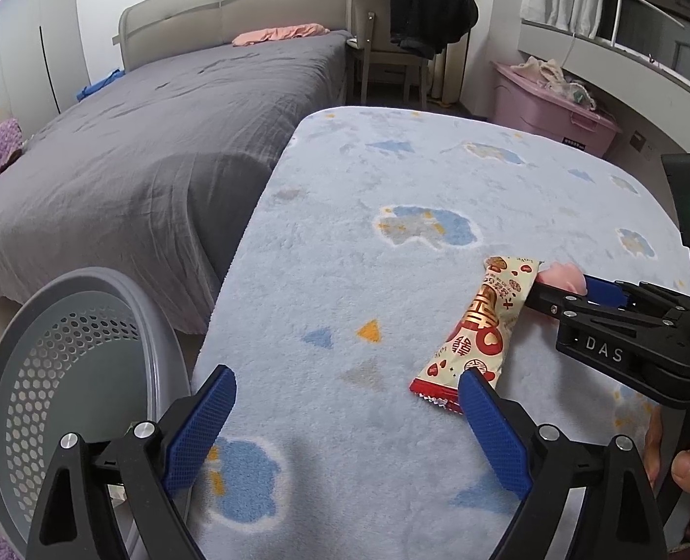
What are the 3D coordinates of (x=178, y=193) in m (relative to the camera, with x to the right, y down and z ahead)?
(-0.168, -0.089, 0.263)

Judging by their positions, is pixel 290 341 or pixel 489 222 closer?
pixel 290 341

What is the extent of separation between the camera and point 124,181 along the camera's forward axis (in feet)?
0.865

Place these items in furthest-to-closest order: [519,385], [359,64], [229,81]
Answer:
[359,64], [229,81], [519,385]

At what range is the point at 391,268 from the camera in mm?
207

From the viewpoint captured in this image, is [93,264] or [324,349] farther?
[93,264]

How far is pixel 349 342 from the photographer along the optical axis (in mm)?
171

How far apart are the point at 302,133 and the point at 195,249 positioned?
19.6 centimetres

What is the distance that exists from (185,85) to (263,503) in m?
0.841

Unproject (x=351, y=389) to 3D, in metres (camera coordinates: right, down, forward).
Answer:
(0.003, 0.058, 0.153)

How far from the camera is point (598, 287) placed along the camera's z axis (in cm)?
16.2

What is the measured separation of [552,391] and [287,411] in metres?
0.159

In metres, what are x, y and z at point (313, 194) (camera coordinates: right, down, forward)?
(-0.028, -0.077, 0.262)

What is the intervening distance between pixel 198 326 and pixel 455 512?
0.378m

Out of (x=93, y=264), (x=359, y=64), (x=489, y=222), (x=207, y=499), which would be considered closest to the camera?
(x=207, y=499)

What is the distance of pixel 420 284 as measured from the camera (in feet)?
0.651

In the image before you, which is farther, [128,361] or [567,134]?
[567,134]

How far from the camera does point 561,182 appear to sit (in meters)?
0.307

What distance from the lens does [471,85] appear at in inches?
57.24

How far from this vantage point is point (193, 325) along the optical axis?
1.245 ft

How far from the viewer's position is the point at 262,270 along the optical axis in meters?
0.206

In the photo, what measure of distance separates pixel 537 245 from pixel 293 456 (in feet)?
0.820

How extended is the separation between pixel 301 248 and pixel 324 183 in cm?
8.8
